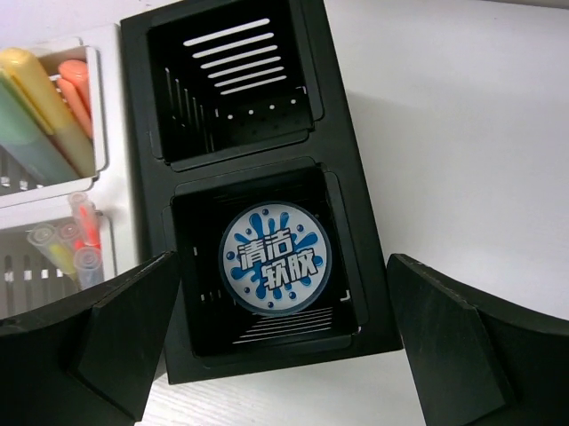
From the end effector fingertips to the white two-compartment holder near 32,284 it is 7 inches.
